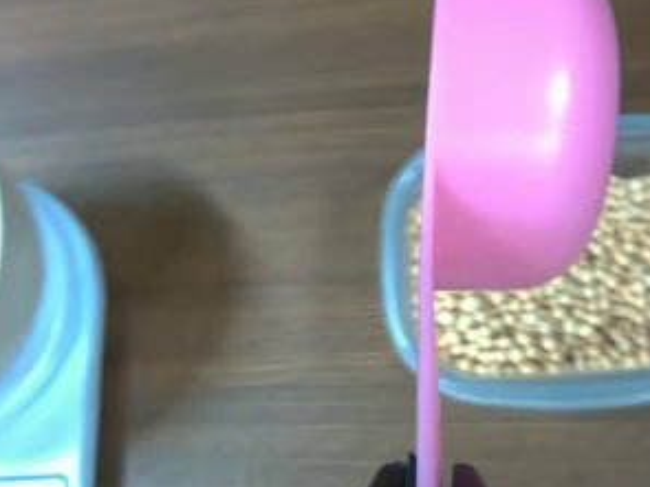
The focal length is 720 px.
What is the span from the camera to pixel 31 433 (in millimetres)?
375

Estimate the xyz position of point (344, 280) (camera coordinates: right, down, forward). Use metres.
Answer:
(0.012, 0.020, 0.380)

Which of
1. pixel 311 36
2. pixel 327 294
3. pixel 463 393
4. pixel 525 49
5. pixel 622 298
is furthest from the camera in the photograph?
pixel 311 36

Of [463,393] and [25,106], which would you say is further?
[25,106]

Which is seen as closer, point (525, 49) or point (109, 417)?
point (525, 49)

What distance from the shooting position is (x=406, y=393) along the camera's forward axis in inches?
14.04

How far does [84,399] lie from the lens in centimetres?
37.6

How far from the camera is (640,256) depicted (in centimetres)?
30.7

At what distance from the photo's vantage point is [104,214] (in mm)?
425

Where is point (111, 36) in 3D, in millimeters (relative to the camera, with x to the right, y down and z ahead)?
(-128, -127, 458)

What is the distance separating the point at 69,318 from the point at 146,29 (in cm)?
18.5

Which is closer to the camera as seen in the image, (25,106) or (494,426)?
(494,426)

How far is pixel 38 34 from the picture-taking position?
471 millimetres

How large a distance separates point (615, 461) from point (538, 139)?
273 mm

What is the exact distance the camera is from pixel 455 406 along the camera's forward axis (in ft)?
1.144

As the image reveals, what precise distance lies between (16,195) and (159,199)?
3.46 inches

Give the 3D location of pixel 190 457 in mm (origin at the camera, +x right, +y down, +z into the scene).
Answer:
(-66, 108, 376)

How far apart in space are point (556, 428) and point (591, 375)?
0.073 metres

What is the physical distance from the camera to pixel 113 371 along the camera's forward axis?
0.399m

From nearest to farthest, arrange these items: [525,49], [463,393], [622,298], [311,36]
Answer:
[525,49], [463,393], [622,298], [311,36]

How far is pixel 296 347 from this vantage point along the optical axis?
1.237ft

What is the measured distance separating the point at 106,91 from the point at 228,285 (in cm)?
14.7

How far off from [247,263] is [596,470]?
0.680 ft
